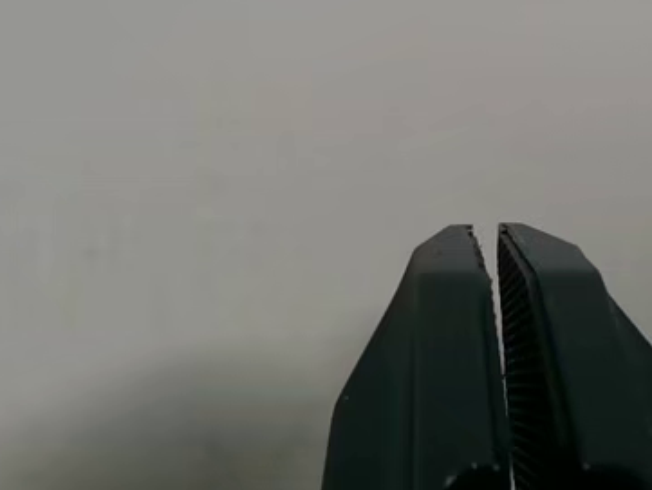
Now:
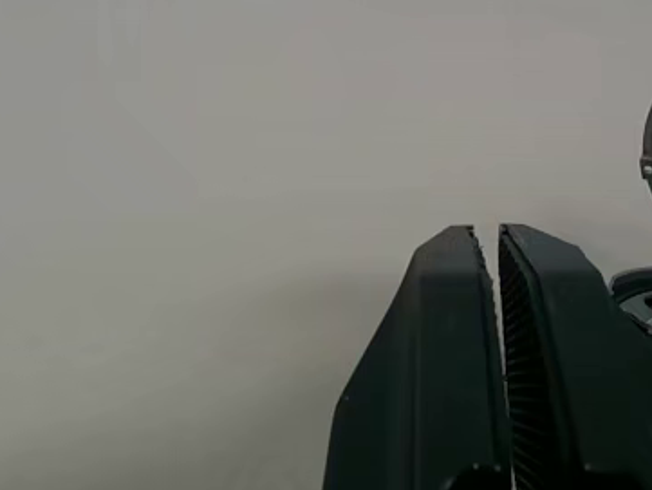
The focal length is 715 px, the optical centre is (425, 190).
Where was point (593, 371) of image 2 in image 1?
on the gripper
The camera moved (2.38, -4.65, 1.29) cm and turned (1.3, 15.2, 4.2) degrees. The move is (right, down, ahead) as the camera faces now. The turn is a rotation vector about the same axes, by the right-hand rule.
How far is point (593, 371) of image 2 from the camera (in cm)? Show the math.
Same point in image 1: it moves with the camera, so can't triangulate
Depth by eye ≈ 6.7 cm
